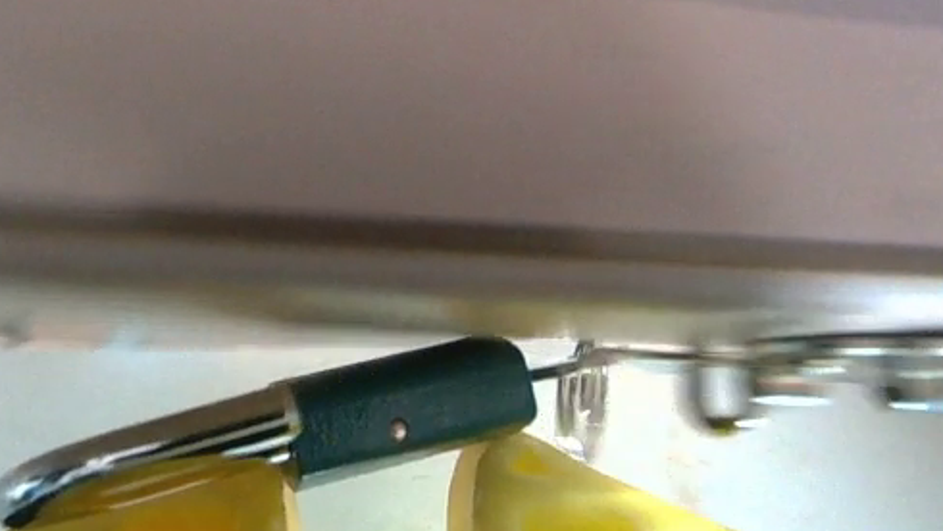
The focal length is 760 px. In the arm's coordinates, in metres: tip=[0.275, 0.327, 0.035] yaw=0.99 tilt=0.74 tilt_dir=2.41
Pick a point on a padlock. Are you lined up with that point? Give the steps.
Padlock: at (410, 410)
Going straight down, the gripper lands at: (378, 468)
Gap right in the picture: about 0.001 m
Gap up in the picture: about 0.008 m
Picture right, in the arm's axes = (cos(yaw), sin(yaw)) = (cos(0.99), sin(0.99)) = (0.549, 0.836)
Picture up, in the arm's axes = (-sin(yaw), cos(yaw)) = (-0.836, 0.549)
Move = gap right * picture right + gap up * picture up = 0.001 * (0.549, 0.836) + 0.008 * (-0.836, 0.549) = (-0.006, 0.005) m
Goal = tip + move = (0.275, 0.327) + (-0.006, 0.005) = (0.269, 0.332) m
Distance to move = sqrt((-0.006)^2 + 0.005^2) = 0.008 m
Lined up (within 0.02 m)? 0.008 < 0.02, so yes
